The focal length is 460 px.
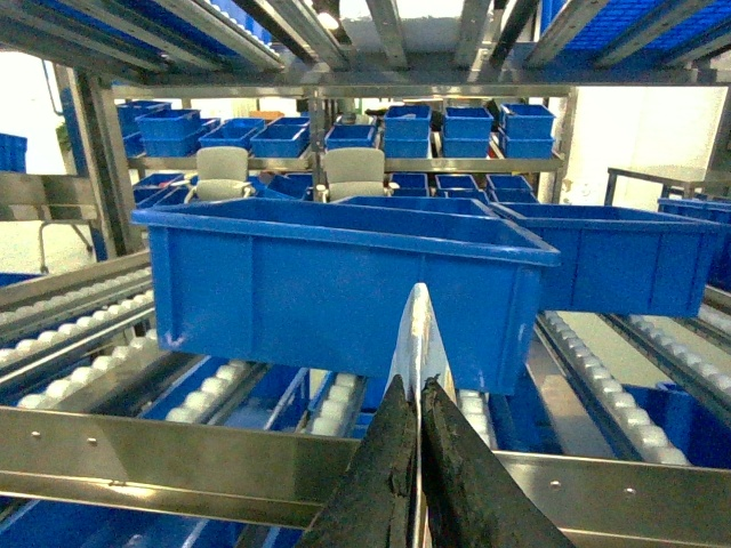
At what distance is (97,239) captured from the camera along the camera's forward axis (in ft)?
4.020

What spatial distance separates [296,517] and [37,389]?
0.448 metres

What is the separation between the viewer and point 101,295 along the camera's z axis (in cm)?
95.0

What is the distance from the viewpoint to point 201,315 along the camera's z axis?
1.789ft

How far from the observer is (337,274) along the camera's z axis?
19.86 inches

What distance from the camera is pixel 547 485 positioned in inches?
15.09

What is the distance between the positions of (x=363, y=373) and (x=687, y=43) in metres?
0.934

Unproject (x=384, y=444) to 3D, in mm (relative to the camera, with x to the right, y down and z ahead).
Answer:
(2, 26, 75)

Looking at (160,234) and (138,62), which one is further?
(138,62)

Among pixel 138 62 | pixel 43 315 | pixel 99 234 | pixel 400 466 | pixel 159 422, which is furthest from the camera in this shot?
pixel 99 234

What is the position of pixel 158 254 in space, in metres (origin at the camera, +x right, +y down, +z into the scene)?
(-0.249, -0.033, 0.526)

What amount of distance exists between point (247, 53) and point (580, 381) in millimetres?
896

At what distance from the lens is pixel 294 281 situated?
1.690 feet

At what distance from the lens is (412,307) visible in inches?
4.88

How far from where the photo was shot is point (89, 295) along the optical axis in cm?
92.4

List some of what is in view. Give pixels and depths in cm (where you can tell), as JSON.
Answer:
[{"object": "steel rail", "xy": [171, 458], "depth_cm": 42.1}, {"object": "thin pale sheet", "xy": [419, 325]}]

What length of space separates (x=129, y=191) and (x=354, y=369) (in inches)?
36.71

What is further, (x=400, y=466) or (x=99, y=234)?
(x=99, y=234)
